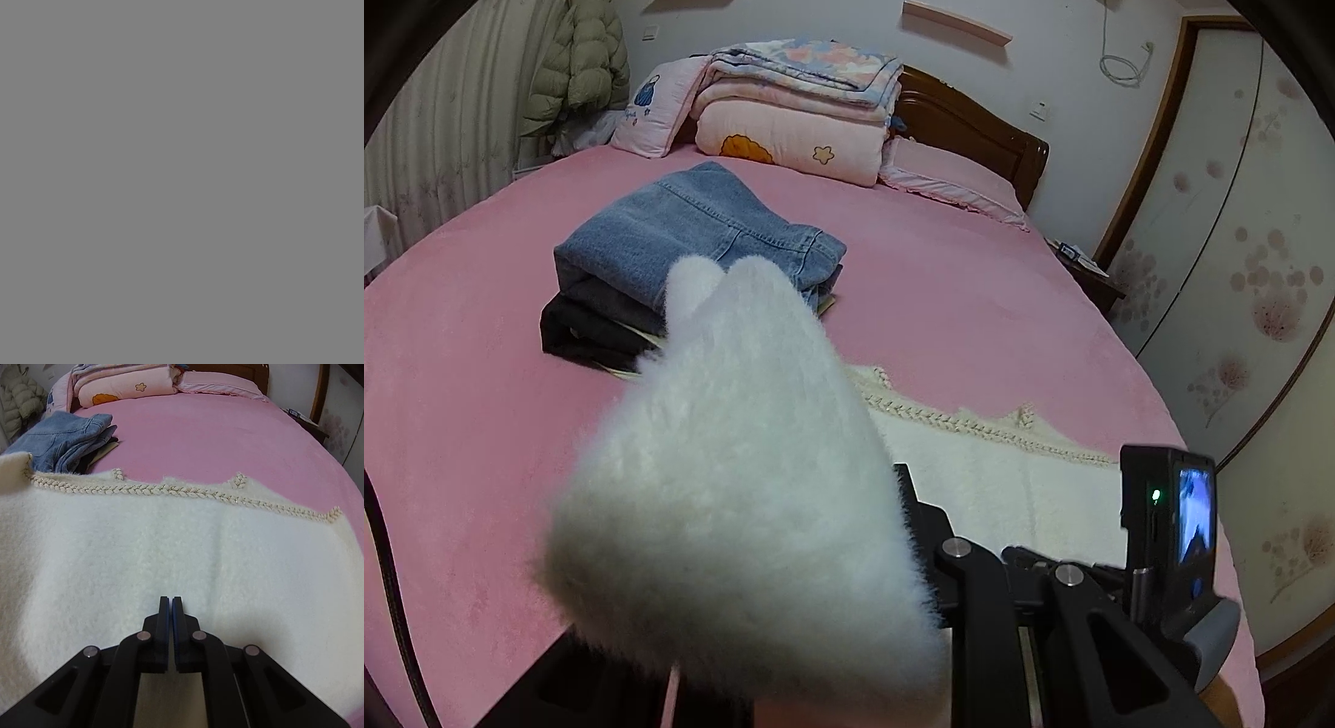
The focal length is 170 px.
How far away does the fluffy white garment located at <141, 554> sit from the point where this was shot (centimetres)?
Answer:
Depth: 13.6 centimetres.
What's the range from the camera to the pink bed located at <211, 434> (centimetres)?
Answer:
Approximately 34.6 centimetres.
depth of point <84, 619>
Give it in centimetres.
Answer:
About 10.3 centimetres from the camera.
Estimate the distance from the camera to point <156, 681>. Give it in centimetres.
Answer:
8.6 centimetres.
How far back from the lens is point <287, 645> (centimetres)?
Answer:
Its depth is about 10.3 centimetres.
Depth of point <65, 469> from the viewer (centimetres)?
Answer:
Depth: 19.4 centimetres.
How far back from the lens is point <198, 479> (centimetres)?
Answer:
Around 24.2 centimetres.
